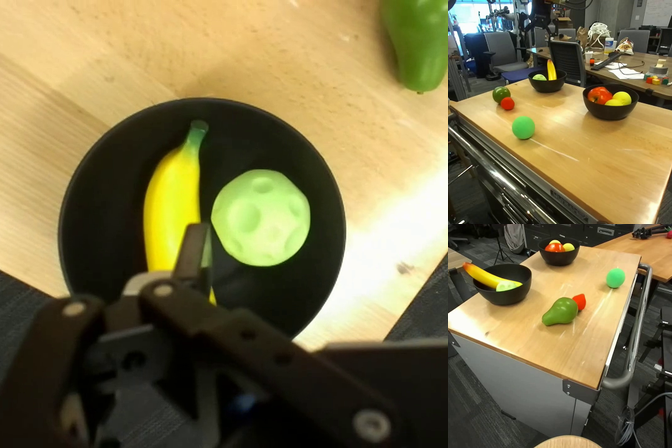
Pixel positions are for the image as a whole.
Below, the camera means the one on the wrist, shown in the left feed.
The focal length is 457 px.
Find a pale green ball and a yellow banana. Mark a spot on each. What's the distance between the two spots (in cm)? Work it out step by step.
Pale green ball: at (262, 217), depth ≈ 28.1 cm
Yellow banana: at (170, 198), depth ≈ 29.5 cm
Offset in the image plane ≈ 6.2 cm
Depth offset = 29.5 − 28.1 = 1.4 cm
Straight-line distance = √(offset in the image plane² + depth offset²) = √(6.2² + 1.4²) = 6.4 cm
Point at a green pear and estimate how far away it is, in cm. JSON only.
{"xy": [429, 36], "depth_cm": 29.9}
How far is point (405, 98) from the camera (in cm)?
35.3
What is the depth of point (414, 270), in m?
0.389
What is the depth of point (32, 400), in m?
0.077
